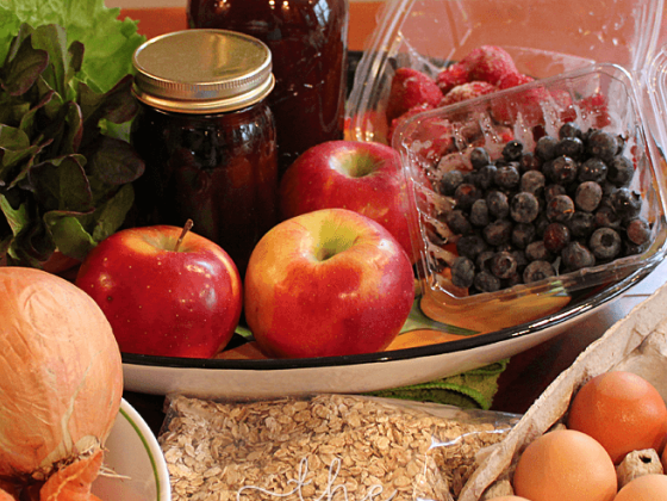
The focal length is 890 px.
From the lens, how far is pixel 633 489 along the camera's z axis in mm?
594

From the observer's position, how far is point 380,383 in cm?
74

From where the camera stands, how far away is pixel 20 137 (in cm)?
74

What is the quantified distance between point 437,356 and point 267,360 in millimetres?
136

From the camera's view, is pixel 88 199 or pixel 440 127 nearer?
pixel 88 199

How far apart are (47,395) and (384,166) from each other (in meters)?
0.49

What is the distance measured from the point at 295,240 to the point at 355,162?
0.17 meters

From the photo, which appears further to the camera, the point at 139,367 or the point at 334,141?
the point at 334,141

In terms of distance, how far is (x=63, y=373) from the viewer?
536 millimetres

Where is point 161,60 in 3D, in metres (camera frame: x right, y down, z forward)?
(-0.15, -0.16, 0.77)

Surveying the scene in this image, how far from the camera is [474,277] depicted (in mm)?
835

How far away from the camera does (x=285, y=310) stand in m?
0.77

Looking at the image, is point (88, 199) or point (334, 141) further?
point (334, 141)

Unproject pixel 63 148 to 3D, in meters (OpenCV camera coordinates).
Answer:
(-0.24, -0.09, 0.77)

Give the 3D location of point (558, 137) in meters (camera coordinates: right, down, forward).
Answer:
(0.21, -0.10, 0.87)

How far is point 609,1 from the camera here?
1.25 m

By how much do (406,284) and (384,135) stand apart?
34 cm

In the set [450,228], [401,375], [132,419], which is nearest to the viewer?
[132,419]

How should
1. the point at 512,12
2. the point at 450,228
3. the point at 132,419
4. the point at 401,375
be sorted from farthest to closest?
the point at 512,12 → the point at 450,228 → the point at 401,375 → the point at 132,419

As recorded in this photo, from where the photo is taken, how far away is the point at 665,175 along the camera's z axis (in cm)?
88

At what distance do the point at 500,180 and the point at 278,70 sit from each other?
0.79ft

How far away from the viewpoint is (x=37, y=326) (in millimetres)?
538

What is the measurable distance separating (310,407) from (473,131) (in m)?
0.36
